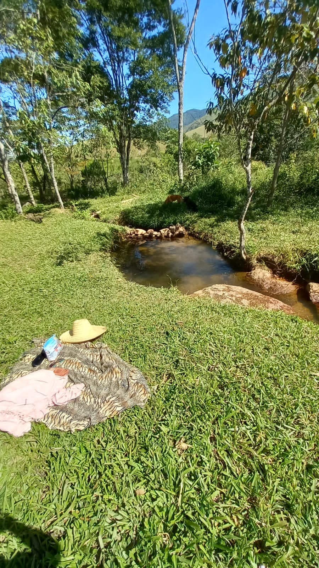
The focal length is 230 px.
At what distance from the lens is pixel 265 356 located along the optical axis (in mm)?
2254

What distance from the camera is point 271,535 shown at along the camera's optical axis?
1197mm

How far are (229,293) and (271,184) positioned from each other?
461 centimetres

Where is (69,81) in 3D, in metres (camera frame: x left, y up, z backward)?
(2.59, 5.84, -6.71)

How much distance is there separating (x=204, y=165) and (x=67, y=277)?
814 cm

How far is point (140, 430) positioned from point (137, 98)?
1300cm

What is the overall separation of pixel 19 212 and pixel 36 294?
576 cm

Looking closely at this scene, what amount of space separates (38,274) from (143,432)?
3.36 meters

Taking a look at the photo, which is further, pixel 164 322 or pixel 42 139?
pixel 42 139

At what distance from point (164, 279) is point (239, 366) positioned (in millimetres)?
2731

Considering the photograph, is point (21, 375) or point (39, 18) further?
point (39, 18)

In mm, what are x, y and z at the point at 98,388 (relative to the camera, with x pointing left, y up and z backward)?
(500, -854, -1905)

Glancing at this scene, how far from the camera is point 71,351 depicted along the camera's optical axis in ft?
7.22

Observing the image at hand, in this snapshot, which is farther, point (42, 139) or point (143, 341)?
point (42, 139)

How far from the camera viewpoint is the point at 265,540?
118 centimetres

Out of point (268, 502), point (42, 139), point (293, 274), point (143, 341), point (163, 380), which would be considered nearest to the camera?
point (268, 502)

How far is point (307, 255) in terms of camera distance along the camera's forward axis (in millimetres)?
4051

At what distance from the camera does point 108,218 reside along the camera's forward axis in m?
8.06

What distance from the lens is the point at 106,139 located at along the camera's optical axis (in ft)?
29.6

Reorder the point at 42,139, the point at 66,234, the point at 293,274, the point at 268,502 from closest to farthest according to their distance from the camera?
the point at 268,502, the point at 293,274, the point at 66,234, the point at 42,139

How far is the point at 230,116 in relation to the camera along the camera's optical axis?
3498 millimetres

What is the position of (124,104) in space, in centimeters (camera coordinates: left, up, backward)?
(162, 835, -1084)

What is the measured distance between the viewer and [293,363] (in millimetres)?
2168
